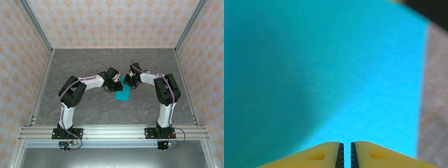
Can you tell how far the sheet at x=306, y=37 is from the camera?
91 mm.
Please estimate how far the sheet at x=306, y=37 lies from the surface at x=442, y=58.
83 mm.
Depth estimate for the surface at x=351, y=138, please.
120 mm.
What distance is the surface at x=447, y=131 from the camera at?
168 mm.
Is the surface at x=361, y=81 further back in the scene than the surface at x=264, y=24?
Yes.
